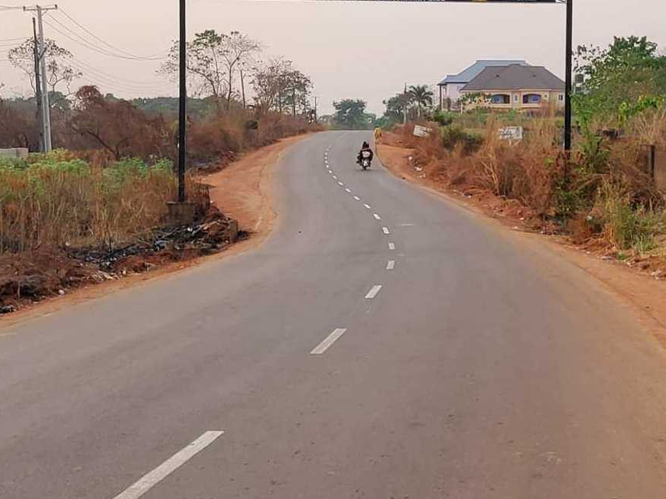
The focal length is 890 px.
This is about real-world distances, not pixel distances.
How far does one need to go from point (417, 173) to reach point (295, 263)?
32937 millimetres

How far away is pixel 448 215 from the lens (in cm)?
3297

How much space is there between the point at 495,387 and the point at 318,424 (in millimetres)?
2110

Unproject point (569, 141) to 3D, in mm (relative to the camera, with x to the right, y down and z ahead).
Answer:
(8018, -3656, 29806)

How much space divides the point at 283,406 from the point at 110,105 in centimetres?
5160

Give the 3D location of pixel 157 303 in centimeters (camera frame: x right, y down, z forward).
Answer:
(-292, 90, 1498)

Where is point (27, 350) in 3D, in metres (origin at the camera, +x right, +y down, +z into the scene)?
(-3.69, 1.22, 10.93)

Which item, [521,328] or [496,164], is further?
[496,164]

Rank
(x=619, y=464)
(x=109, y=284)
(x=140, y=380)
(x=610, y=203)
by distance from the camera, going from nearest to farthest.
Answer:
(x=619, y=464) → (x=140, y=380) → (x=109, y=284) → (x=610, y=203)

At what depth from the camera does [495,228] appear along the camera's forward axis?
95.6ft

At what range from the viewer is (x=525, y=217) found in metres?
31.7

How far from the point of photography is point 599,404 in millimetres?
7834

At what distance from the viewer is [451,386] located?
28.1 ft

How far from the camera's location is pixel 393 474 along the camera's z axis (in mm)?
5944

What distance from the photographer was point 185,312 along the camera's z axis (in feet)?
45.0

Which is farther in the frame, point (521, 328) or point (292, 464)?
point (521, 328)

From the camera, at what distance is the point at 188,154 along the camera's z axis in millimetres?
60564

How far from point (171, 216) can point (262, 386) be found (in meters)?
20.7

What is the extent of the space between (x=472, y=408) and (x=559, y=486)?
2037mm

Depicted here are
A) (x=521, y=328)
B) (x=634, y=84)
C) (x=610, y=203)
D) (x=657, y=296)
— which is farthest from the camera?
(x=634, y=84)

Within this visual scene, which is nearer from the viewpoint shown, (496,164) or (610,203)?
(610,203)

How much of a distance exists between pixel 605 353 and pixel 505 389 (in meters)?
2.39

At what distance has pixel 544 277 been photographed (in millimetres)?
17806
